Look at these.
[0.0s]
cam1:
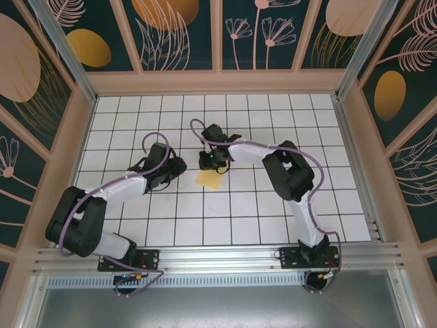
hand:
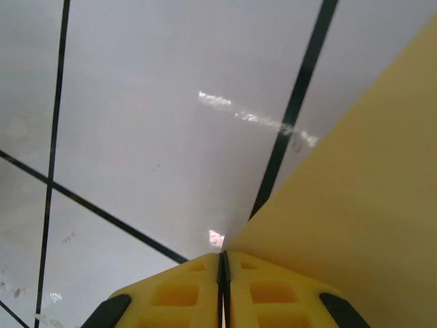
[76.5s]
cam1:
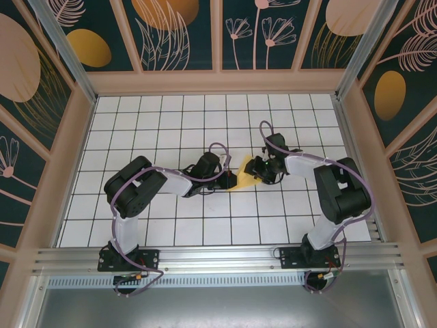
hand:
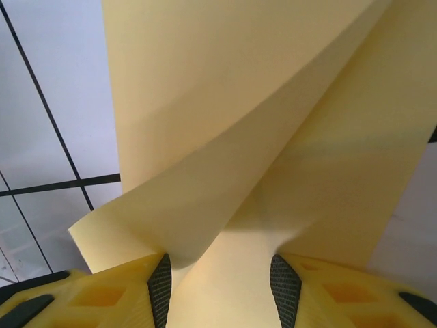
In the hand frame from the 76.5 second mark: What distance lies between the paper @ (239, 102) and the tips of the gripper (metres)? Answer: 0.055m
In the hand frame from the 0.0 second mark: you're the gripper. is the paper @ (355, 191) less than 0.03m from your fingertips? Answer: no
